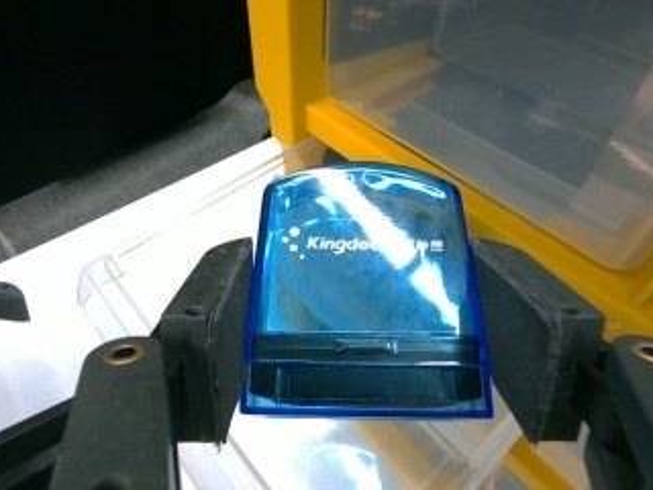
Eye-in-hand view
Give the pixel coordinates of the blue translucent box. If something is missing from the image, reply "absent". -> (366, 307)
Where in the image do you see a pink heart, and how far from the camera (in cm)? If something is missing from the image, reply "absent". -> absent
